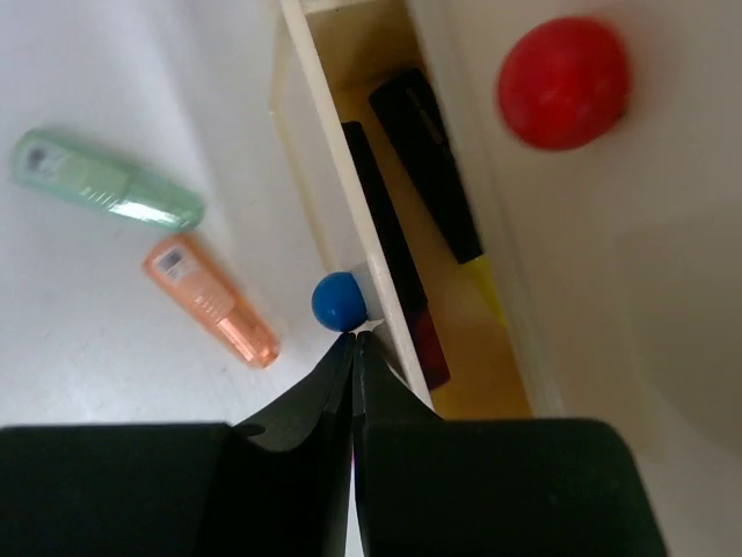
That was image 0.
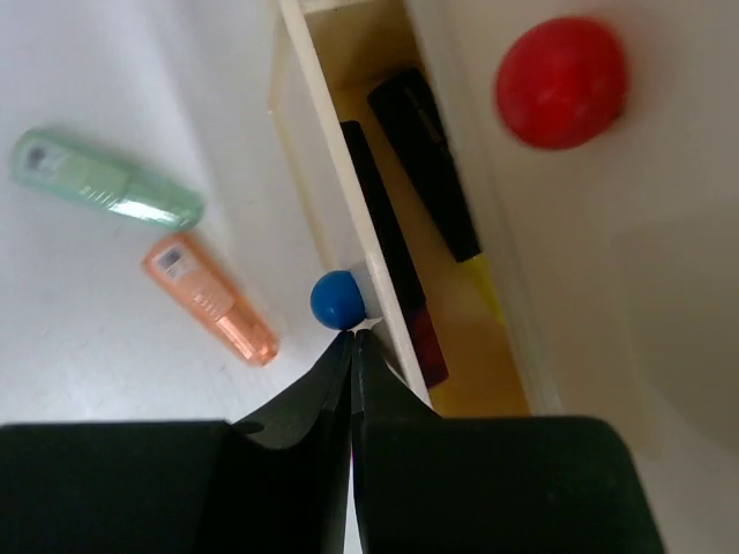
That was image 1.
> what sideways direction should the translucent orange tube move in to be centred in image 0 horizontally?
Right
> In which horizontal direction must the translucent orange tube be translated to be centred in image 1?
Right
